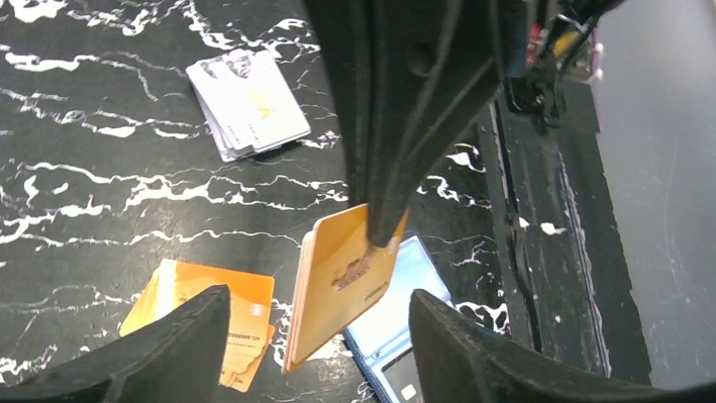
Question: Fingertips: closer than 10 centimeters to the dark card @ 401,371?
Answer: no

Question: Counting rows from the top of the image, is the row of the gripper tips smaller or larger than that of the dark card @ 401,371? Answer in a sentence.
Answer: The row number is smaller for the gripper tips.

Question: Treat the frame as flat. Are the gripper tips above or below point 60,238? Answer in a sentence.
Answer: In the frame, the gripper tips are below point 60,238.

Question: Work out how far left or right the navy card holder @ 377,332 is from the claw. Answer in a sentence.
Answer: The lateral shift required before the jaws line up with the navy card holder @ 377,332 is 4.6 centimeters to the right.

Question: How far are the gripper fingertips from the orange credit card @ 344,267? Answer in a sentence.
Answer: The distance from the fingertips to the orange credit card @ 344,267 is 1.7 centimeters.

